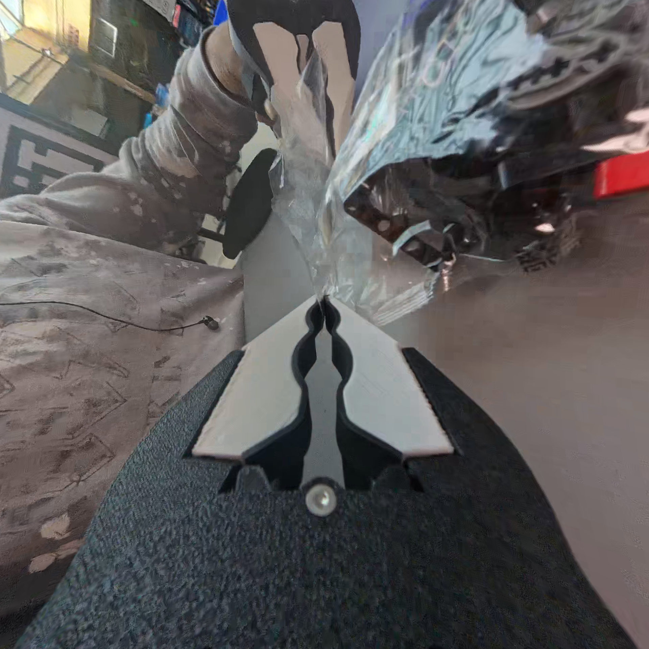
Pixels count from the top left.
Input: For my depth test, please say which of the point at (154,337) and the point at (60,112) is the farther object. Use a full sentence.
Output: Checking the point at (154,337) against the point at (60,112), the farther from the camera turns out to be the point at (60,112).
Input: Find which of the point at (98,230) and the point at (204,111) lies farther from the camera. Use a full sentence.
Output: Given the point at (98,230) and the point at (204,111), the farther one from the lens is the point at (98,230).
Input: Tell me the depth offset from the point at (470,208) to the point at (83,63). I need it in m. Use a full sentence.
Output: Relative to the camera, the point at (83,63) is deeper than the point at (470,208) by 4.467 m.
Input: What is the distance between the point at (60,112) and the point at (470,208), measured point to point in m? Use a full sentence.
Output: As the crow flies, the point at (60,112) to the point at (470,208) is 6.645 m.
